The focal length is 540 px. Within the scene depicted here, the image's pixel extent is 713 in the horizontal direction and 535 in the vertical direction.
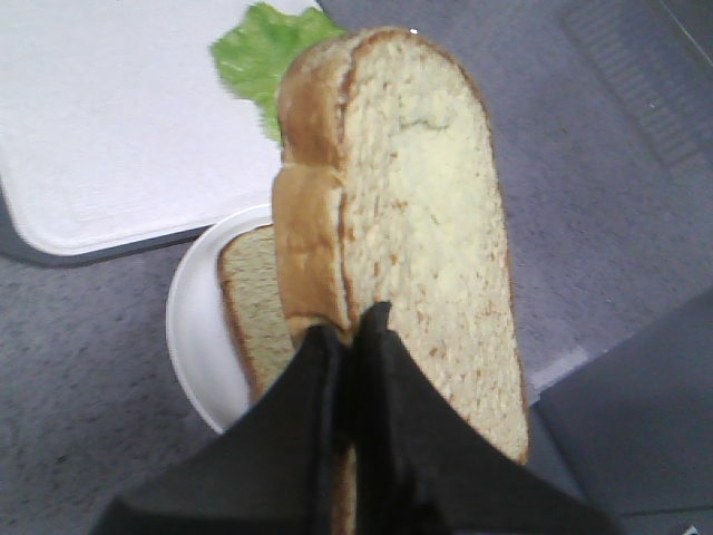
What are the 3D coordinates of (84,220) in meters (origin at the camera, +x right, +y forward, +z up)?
(-0.170, 0.343, 0.014)

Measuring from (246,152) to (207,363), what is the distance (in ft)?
0.55

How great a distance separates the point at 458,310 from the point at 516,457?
6.6 centimetres

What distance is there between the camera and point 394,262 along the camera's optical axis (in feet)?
0.44

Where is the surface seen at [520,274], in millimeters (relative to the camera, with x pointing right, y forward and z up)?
(144, 484, -28)

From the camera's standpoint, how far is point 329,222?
0.11 metres

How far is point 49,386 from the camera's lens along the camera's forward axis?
11.81 inches

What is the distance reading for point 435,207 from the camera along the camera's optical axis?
155 millimetres

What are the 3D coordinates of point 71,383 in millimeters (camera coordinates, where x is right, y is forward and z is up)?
(-158, 305, -78)

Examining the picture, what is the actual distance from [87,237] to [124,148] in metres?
0.07

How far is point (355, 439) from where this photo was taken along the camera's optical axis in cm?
11.0

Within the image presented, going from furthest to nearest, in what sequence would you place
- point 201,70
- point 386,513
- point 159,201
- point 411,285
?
point 201,70, point 159,201, point 411,285, point 386,513

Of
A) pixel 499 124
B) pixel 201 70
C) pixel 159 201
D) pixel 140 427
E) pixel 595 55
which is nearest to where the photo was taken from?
pixel 140 427

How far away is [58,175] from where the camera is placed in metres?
0.35

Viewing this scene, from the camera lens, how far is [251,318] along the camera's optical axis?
33.7cm

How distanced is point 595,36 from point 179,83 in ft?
1.90

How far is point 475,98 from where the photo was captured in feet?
0.57

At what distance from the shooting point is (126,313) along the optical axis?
0.33 meters

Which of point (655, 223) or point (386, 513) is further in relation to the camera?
point (655, 223)

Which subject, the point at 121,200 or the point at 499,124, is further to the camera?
the point at 499,124

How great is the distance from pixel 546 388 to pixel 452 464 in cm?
40.4

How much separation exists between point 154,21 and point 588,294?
1.455 ft

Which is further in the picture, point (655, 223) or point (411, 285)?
point (655, 223)
